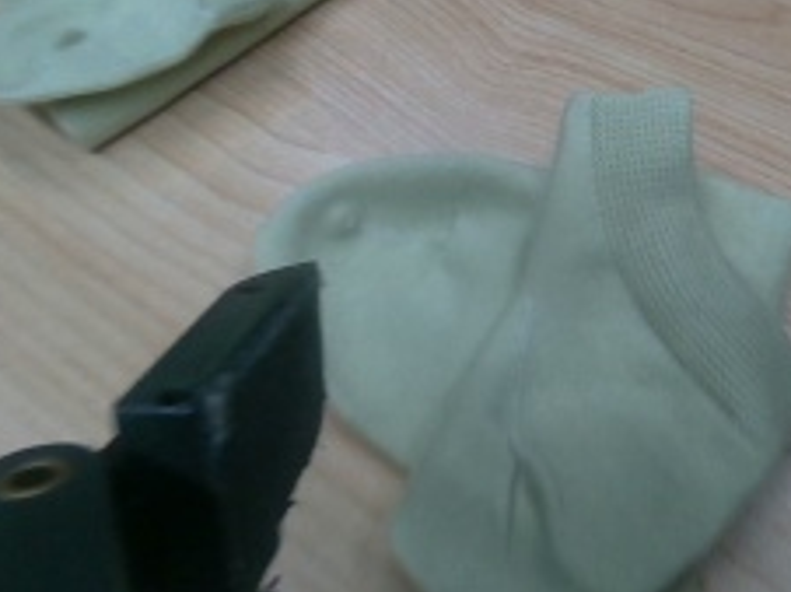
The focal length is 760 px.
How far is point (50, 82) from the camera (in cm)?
16.3
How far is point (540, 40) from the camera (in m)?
0.18
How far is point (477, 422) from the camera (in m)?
0.12
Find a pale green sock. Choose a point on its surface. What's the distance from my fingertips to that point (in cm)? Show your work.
Where the fingertips would meet: at (552, 327), depth ≈ 11.2 cm
Pale green sock: at (575, 390), depth ≈ 12.4 cm
Forward = object depth - fingertip depth = 12.4 - 11.2 = 1.2 cm
Right of the fingertips ≈ 0.5 cm
Down from the fingertips ≈ 1.1 cm
Straight-line distance = sqrt(forward^2 + right^2 + down^2) = sqrt(1.2^2 + 0.5^2 + 1.1^2) = 1.7 cm
